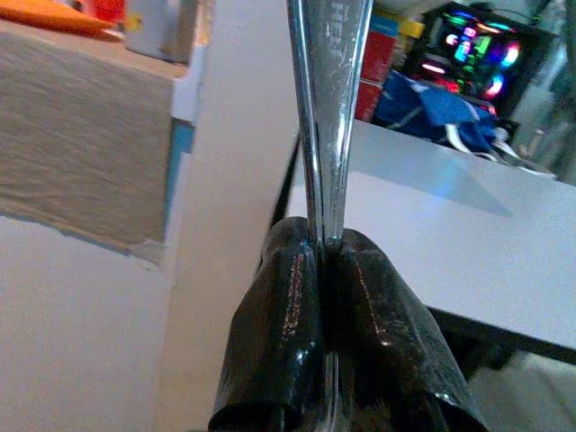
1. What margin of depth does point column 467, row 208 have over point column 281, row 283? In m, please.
around 0.406 m
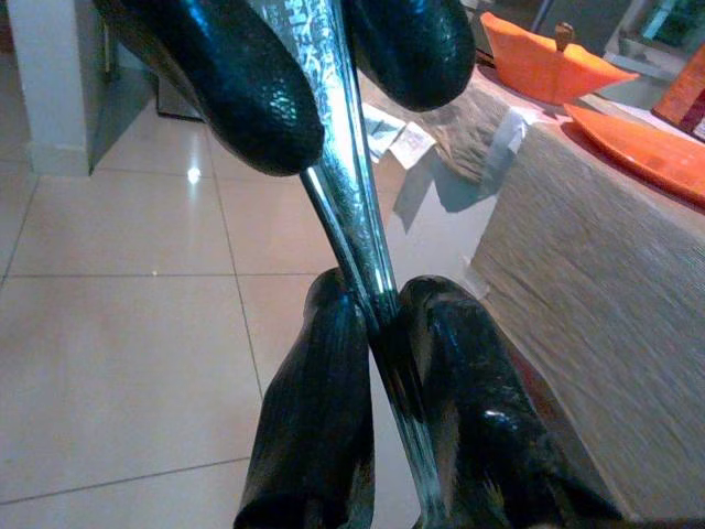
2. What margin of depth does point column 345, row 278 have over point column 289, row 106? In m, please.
around 0.027 m
